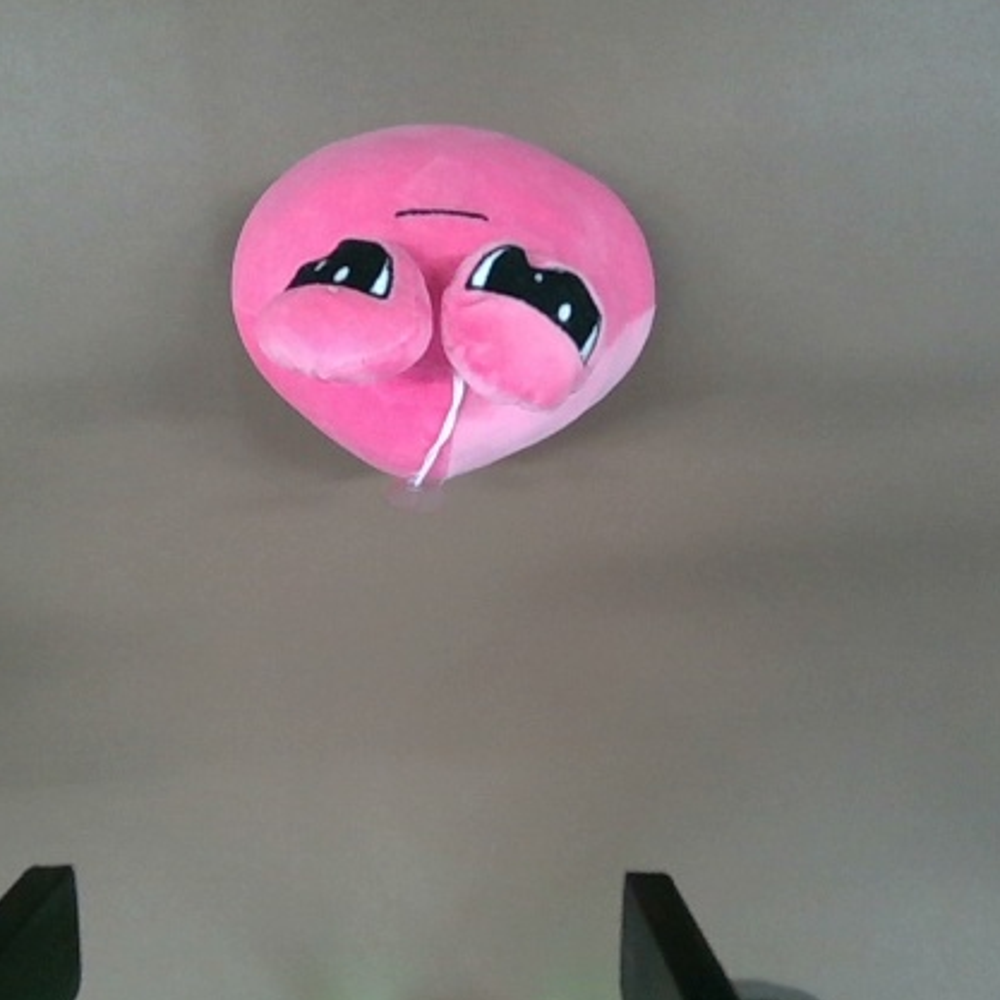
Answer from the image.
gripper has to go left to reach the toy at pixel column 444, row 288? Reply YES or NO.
NO
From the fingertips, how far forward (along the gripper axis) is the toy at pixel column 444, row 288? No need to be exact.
18 centimetres more.
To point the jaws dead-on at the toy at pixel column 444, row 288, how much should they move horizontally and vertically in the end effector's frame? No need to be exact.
It's 2 centimetres to the right and 14 centimetres up.
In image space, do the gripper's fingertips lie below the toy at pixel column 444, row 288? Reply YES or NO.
YES.
